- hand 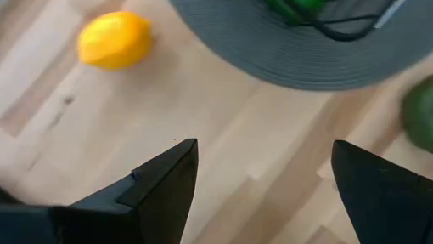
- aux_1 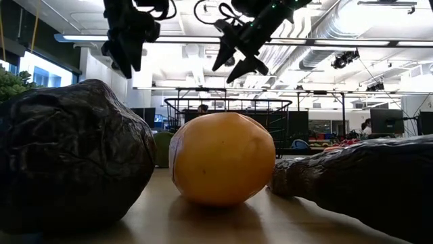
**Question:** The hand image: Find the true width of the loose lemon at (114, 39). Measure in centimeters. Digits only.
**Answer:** 6.6

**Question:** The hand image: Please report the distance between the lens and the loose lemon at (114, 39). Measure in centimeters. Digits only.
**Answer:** 23.7

